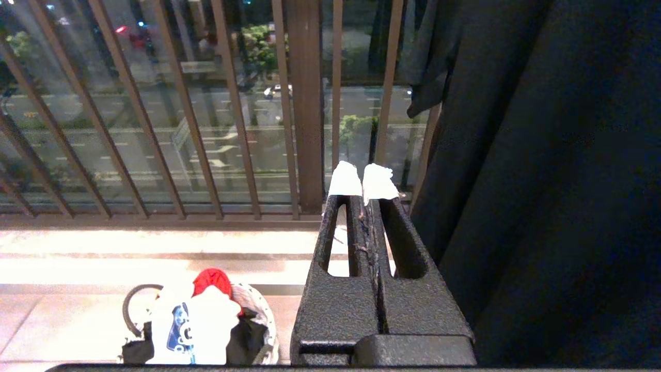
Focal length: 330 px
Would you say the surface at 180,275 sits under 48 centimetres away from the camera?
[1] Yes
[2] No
2
